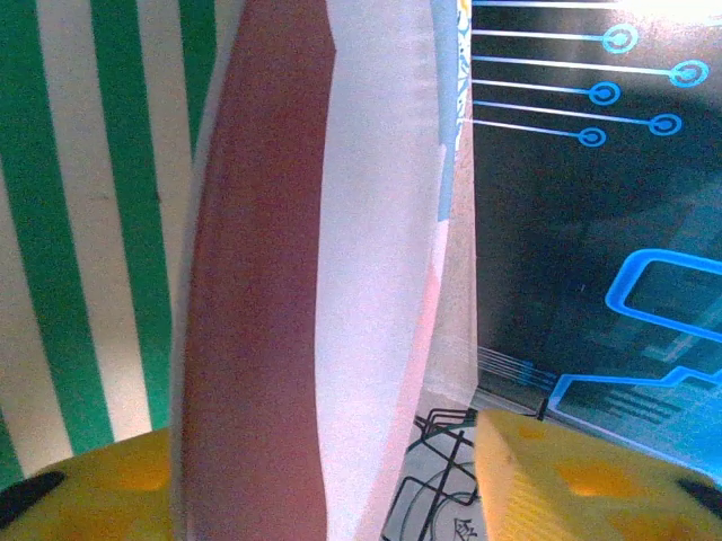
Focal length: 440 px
The surface at (x=560, y=267) and the surface at (x=666, y=222): which is further from the camera?
=> surface at (x=560, y=267)
What's the spatial distance between the surface at (x=560, y=267) and the surface at (x=571, y=80)? Measure in cm. Leave out the unit.
=> 23
The surface at (x=475, y=236) — depth? Measure in cm. Leave out the unit.
=> 47
quick check: the surface at (x=516, y=482) or the surface at (x=571, y=80) closer to cam?
=> surface at (x=516, y=482)
Find out if the surface at (x=487, y=179) is farther than 19 cm from the camera
Write 1 for yes and 0 for no.
=> 1
The surface at (x=485, y=179) is how far from the camera? Measure in cm. Leave out the unit.
=> 39
Q: distance between the surface at (x=516, y=482) and the surface at (x=666, y=222)? Measure in cm. Leave out the unit.
=> 35
